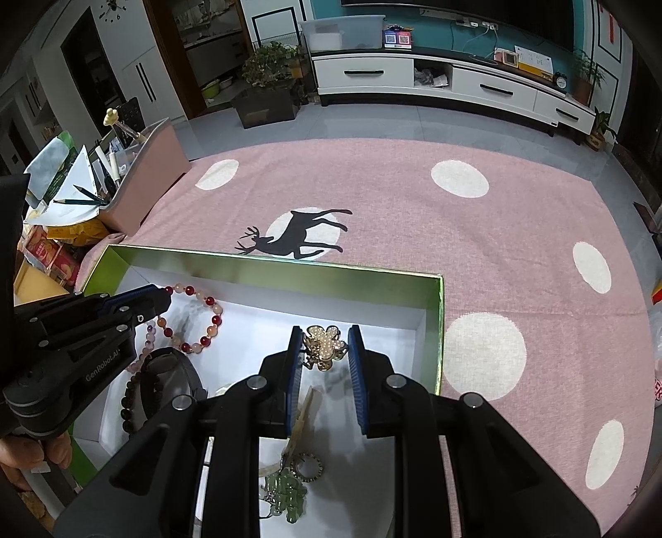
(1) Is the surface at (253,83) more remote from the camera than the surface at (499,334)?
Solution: yes
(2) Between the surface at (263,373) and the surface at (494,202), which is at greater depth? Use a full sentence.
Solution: In terms of distance to the camera, between the surface at (263,373) and the surface at (494,202) the larger belongs to the surface at (494,202).
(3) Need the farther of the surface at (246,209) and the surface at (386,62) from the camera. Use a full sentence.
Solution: Between the surface at (246,209) and the surface at (386,62), the one lying at greater depth is the surface at (386,62).
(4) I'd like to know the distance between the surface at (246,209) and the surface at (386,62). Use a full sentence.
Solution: The vector from the surface at (246,209) to the surface at (386,62) has a length of 1455 millimetres.
